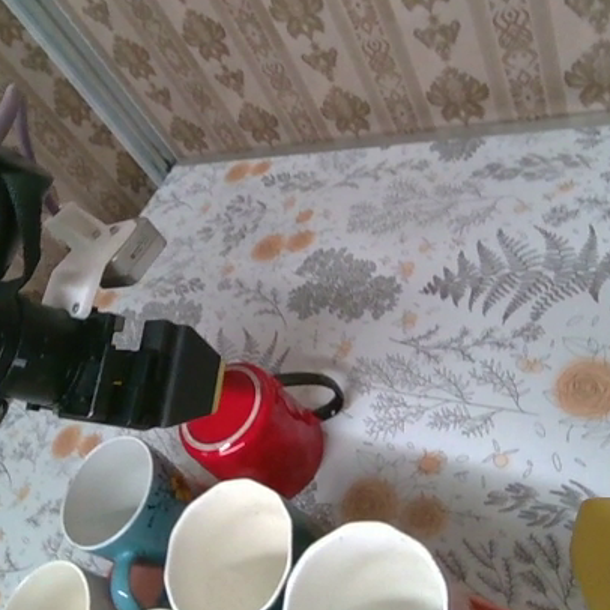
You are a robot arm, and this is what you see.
**Question:** If you convert top-origin pixel y to y-up coordinates using y' = height - y, which has the larger y', the mug or the upright cream-lined mugs?
**Answer:** The mug

**Question:** If the image is revealed gradually from the bottom up, which of the upright cream-lined mugs or the mug appears last?
**Answer:** The mug

